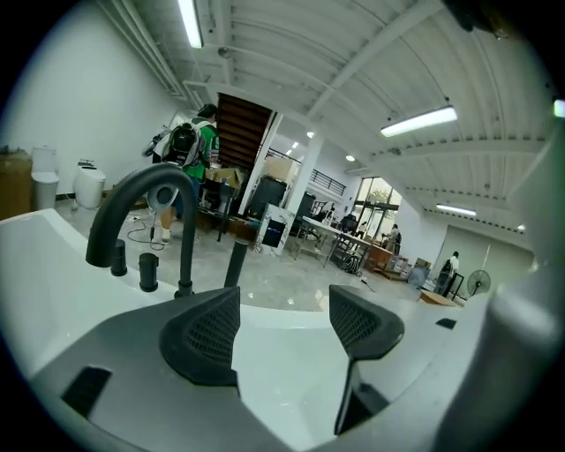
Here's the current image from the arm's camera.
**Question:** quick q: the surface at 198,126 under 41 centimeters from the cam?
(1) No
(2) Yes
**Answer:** (1)

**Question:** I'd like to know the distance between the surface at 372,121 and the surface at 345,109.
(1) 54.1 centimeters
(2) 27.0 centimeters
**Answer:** (1)

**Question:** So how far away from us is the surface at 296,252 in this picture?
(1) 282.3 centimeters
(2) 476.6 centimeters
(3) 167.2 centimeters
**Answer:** (1)

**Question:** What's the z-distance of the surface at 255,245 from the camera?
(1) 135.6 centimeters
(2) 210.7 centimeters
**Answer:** (2)

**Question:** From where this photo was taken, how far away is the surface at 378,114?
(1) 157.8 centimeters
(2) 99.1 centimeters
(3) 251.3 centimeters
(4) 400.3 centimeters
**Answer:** (1)

